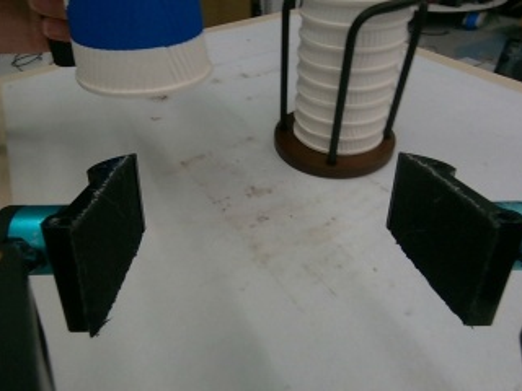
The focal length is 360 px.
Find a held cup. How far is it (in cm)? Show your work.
Pixel: (139, 39)
Opposite edges: (72, 48), (206, 48)
Apparent size = 206 − 72 = 134 px
Actual size ≈ 6.7 cm
Distance = focal length × actual size / apparent size = 360 × 6.7 / 134 = 18.0 cm
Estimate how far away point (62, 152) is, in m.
0.340
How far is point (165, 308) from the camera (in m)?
0.208
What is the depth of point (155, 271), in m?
0.229
